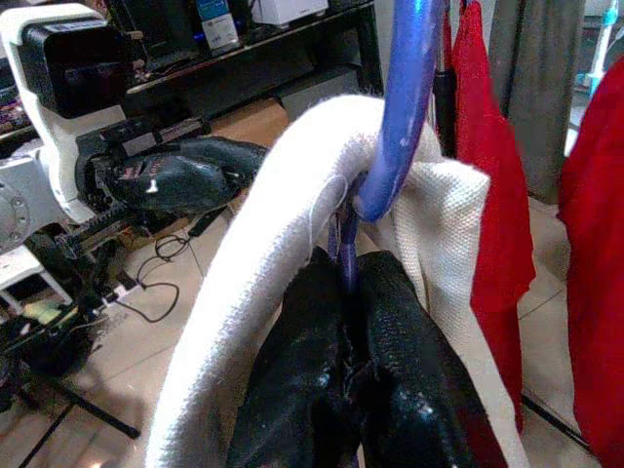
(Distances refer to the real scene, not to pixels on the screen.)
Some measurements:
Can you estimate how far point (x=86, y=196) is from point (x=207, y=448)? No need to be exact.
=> 17 cm
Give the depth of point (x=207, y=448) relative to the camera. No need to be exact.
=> The camera is 7 cm from point (x=207, y=448).
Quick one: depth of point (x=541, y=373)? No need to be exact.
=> About 86 cm.
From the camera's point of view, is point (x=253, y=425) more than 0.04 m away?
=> Yep.
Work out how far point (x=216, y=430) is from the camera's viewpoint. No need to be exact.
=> It's about 7 cm away.
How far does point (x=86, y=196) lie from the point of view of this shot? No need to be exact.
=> 20 cm from the camera.
